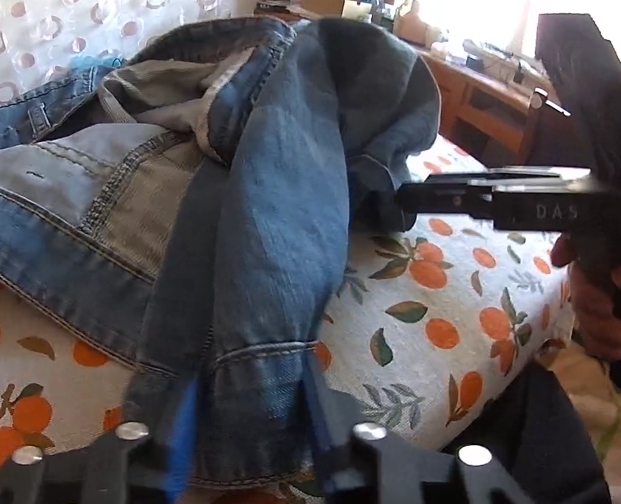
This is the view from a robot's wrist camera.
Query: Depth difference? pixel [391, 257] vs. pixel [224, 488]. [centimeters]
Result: 12.3 cm.
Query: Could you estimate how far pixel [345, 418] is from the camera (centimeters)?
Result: 8.3 cm.
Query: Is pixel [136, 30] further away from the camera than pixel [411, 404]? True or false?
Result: True.
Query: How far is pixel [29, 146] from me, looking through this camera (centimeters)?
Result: 15.1 cm.
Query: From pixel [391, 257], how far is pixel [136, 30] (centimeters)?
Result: 200.3 cm.
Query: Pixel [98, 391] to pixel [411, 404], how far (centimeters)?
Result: 13.6 cm.
